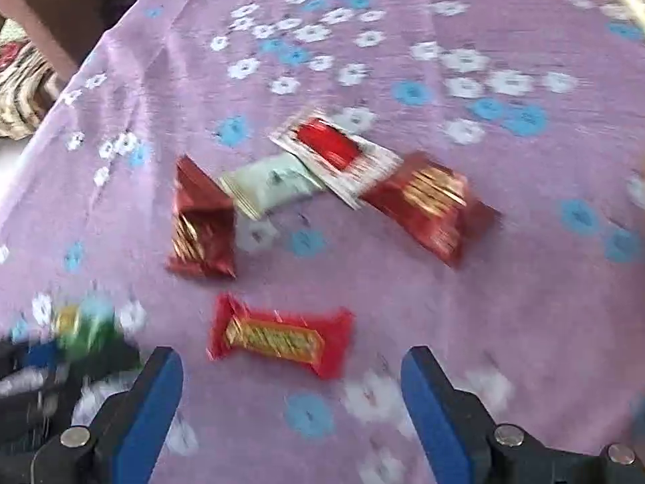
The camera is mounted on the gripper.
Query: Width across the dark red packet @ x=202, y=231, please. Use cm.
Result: 3.4 cm
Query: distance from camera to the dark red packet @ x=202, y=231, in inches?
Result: 8.7 in
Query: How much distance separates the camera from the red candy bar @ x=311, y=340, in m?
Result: 0.187 m
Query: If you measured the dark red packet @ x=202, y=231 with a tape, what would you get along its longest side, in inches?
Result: 2.2 in
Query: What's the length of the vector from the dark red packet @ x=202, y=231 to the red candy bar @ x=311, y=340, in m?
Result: 0.084 m
